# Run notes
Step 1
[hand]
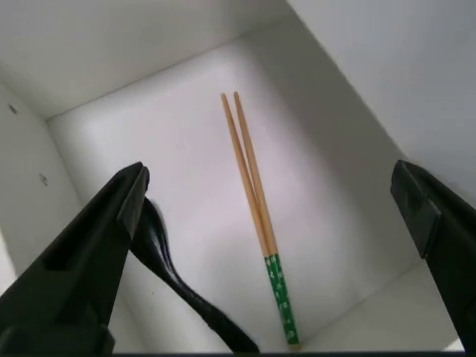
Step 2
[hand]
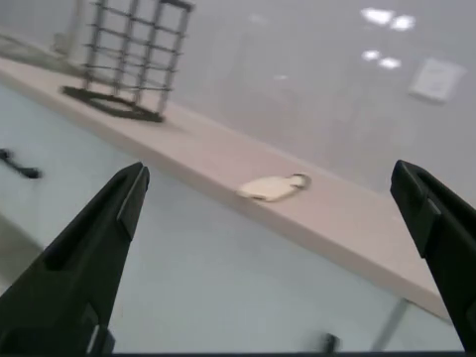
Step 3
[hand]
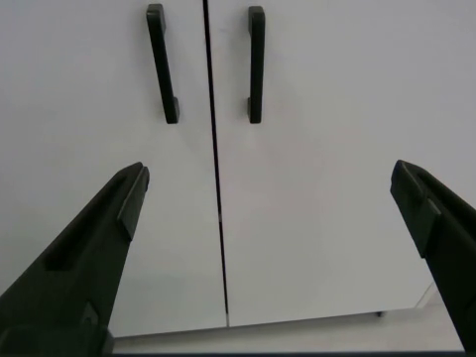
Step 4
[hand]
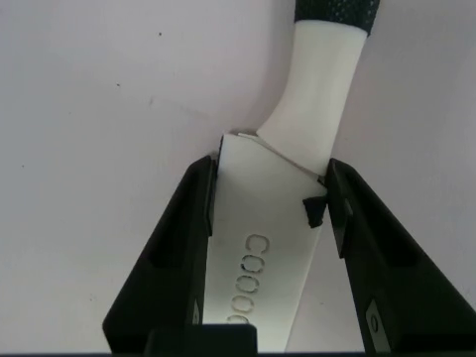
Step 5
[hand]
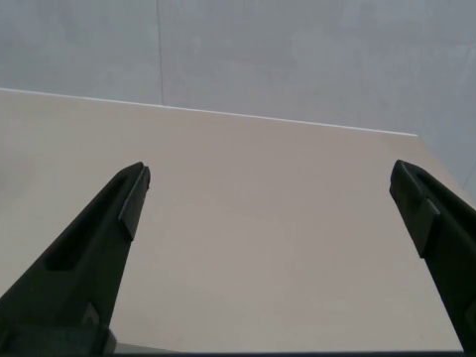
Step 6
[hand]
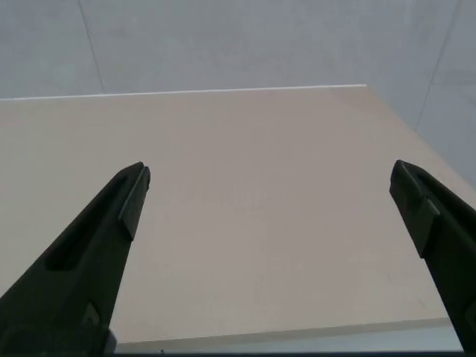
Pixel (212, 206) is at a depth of 17.1 in.
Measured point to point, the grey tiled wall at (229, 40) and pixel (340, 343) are 23.8 in apart.
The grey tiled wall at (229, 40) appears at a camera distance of 27.2 in.
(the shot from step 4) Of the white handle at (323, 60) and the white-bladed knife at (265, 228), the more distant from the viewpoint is the white-bladed knife.
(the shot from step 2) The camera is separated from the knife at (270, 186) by 14.5 in.
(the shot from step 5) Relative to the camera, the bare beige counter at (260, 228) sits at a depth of 17.4 in.
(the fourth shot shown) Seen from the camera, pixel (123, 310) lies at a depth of 2.7 in.
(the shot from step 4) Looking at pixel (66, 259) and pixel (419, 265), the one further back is pixel (66, 259).
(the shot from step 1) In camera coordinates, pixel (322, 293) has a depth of 9.9 in.
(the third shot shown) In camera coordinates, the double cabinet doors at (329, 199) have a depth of 17.1 in.
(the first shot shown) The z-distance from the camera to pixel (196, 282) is 10.5 in.
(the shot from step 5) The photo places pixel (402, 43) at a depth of 25.6 in.
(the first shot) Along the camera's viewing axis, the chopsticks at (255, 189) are 10.8 in out.
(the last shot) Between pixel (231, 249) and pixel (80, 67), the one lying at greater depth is pixel (80, 67).
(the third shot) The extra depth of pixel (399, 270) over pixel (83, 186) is 7.9 in.
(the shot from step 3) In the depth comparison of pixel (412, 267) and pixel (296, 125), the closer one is pixel (296, 125).
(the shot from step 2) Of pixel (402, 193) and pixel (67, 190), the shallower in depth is pixel (402, 193).
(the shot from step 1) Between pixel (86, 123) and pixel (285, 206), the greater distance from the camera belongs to pixel (86, 123).
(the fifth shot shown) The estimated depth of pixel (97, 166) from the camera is 21.0 in.
